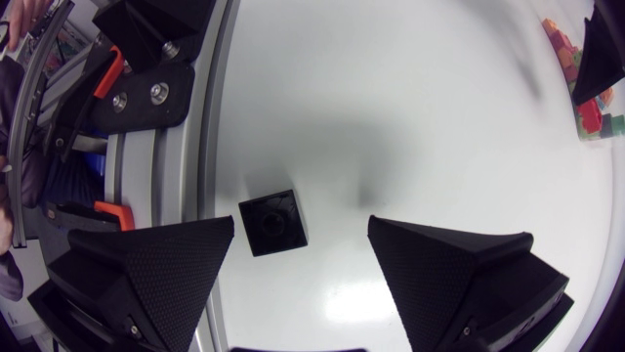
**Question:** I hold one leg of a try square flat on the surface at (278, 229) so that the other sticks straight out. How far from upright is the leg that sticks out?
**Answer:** Around 1 deg.

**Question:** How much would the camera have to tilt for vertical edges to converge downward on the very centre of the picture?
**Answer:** Around 3 deg.

